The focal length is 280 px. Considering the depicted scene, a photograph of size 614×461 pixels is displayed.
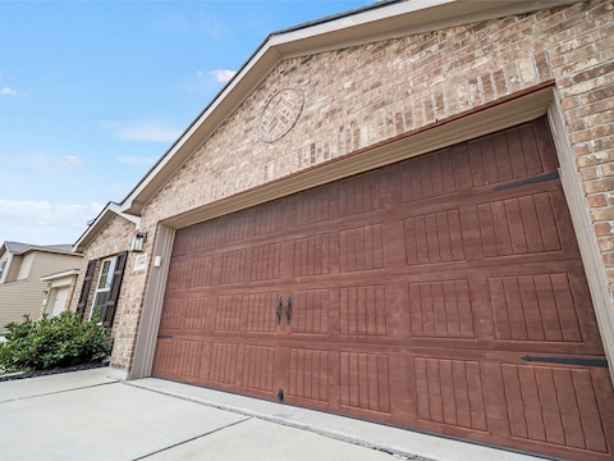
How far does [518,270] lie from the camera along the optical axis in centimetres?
178

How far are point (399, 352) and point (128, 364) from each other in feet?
13.4

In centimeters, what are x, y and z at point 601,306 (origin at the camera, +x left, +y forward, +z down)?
(-171, 142, 44)

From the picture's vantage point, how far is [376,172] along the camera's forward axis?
2786 millimetres

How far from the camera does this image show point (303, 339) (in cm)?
287

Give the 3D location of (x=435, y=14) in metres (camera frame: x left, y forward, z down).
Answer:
(-1.09, 2.23, -1.81)

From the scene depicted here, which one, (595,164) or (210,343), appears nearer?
(595,164)

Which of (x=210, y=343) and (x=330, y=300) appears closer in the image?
(x=330, y=300)

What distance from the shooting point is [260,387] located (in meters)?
3.14

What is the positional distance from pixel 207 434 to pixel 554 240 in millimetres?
2875

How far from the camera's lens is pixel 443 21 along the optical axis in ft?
7.36

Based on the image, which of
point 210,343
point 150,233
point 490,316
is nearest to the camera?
point 490,316

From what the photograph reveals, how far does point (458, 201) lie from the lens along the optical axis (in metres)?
2.16

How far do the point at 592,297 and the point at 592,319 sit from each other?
0.13m

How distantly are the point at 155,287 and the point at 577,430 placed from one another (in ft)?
17.0

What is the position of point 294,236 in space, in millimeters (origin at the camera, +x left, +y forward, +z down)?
(111, 3309, 67)

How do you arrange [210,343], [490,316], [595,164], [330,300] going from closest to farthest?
[595,164] → [490,316] → [330,300] → [210,343]

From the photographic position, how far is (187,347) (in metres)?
4.16

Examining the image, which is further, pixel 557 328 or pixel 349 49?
pixel 349 49

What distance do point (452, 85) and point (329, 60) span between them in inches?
63.6

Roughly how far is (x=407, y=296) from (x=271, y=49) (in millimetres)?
3447

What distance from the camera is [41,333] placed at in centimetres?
545

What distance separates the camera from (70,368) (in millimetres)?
5460
